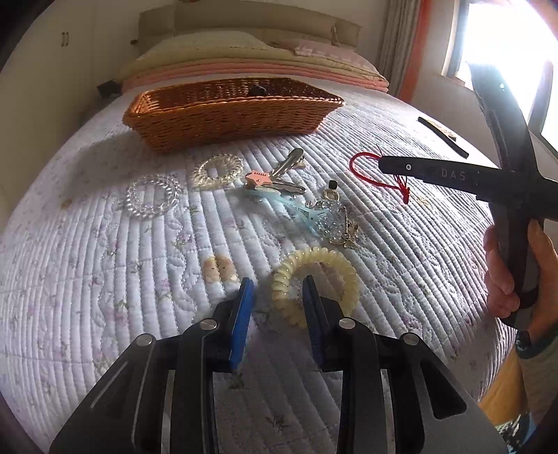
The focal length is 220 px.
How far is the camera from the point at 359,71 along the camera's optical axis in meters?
1.08

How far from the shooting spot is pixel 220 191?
0.600 ft

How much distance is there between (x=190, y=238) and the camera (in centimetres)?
14.4

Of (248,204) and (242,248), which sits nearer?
(242,248)

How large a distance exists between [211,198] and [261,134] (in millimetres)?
135

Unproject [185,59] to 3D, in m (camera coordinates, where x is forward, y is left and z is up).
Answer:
(0.749, 0.476, 0.867)

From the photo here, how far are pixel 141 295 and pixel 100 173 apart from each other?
0.19m

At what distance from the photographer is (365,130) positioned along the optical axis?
14.16 inches

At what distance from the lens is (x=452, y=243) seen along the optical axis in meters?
0.17

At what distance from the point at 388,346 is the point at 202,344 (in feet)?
0.22

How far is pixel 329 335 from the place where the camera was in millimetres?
70

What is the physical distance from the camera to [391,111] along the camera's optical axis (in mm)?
618

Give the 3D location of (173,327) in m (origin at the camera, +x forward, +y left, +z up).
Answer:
(0.101, 0.059, -0.054)

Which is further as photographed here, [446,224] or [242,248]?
[446,224]

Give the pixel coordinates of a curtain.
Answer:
(408, 48)

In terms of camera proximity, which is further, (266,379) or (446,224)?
(446,224)

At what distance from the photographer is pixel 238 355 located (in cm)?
6.7

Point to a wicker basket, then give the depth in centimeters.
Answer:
(223, 119), 20.8 centimeters

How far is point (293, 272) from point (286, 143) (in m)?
0.19

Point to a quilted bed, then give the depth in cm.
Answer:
(105,265), 11.7 cm

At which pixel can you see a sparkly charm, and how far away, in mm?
(330, 218), 174 mm
